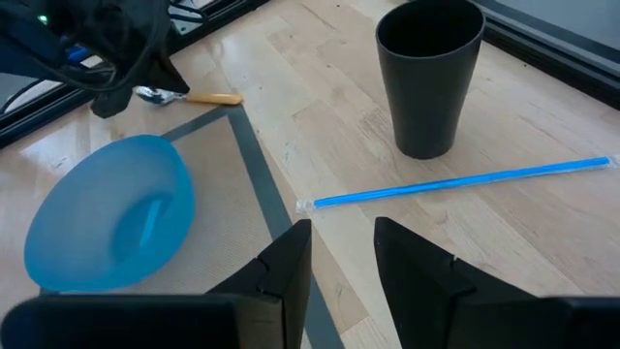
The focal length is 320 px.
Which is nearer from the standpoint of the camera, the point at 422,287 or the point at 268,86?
the point at 422,287

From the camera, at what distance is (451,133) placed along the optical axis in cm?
29.5

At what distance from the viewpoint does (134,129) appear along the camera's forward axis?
482mm

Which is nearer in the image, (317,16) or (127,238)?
(127,238)

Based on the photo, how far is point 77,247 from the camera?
0.346 m

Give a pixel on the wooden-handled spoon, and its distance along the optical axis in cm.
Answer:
[186,97], 48.9 cm

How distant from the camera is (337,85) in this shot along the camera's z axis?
16.25 inches

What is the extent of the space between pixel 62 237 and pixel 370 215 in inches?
13.05

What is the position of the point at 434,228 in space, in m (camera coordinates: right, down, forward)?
(0.109, 0.046, 0.276)

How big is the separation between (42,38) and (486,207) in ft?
1.379

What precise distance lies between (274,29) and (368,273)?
44.1 cm

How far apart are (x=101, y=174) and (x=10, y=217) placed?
20.8 centimetres

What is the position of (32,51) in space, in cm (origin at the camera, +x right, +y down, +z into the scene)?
(-25.0, -11.2, 27.9)

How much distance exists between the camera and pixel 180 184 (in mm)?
315

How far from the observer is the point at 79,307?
35 millimetres

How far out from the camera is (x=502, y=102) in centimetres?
32.8

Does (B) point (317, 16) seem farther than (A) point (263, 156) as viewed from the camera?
Yes

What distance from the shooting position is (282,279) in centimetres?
6.3
